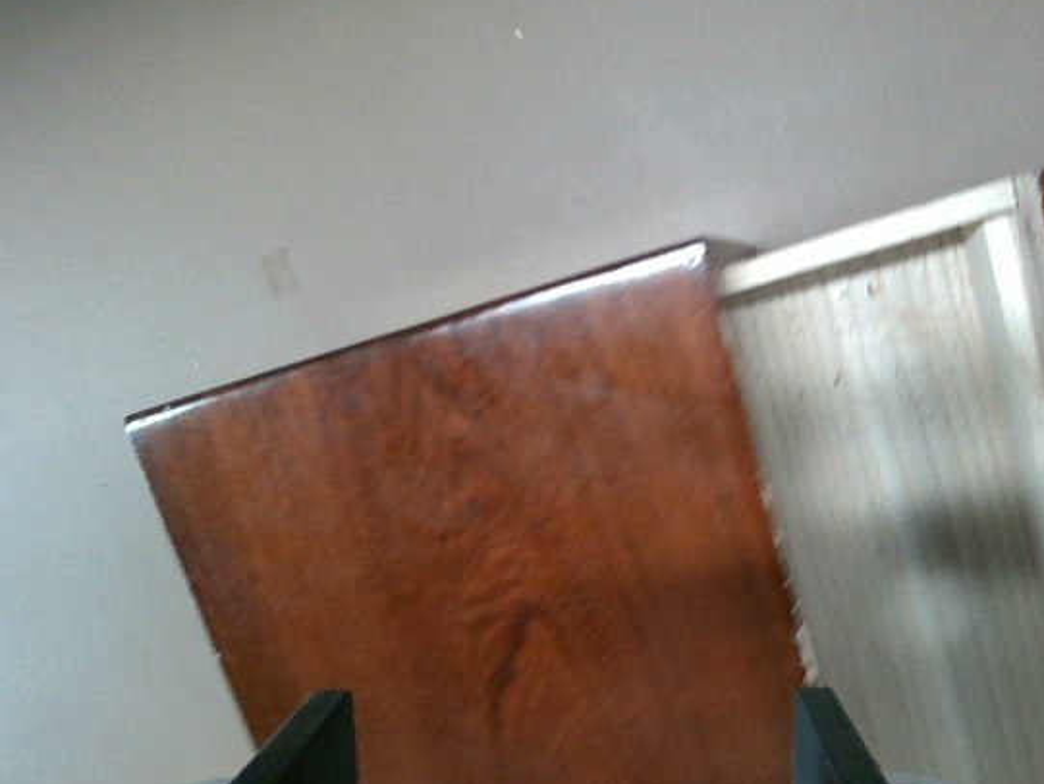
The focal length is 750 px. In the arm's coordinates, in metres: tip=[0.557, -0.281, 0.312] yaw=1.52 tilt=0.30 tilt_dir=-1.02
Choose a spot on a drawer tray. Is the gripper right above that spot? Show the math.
Drawer tray: pixel (929, 481)
Going straight down, the gripper lands at: (671, 528)
Gap right in the picture: about 0.098 m
Gap up in the picture: about -0.006 m, ignoring height (the point only appears above the landing spot because of the viewpoint)
Picture right, in the arm's axes = (cos(yaw), sin(yaw)) = (cos(1.52), sin(1.52)) = (0.051, 0.999)
Picture up, in the arm's axes = (-sin(yaw), cos(yaw)) = (-0.999, 0.051)
Move = gap right * picture right + gap up * picture up = 0.098 * (0.051, 0.999) + (-0.006) * (-0.999, 0.051) = (0.011, 0.098) m
New position = tip + move = (0.557, -0.281) + (0.011, 0.098) = (0.568, -0.183) m
Length of the move = sqrt(0.011^2 + 0.098^2) = 0.099 m
Lined up (within 0.02 m)? 0.099 >= 0.02, so no
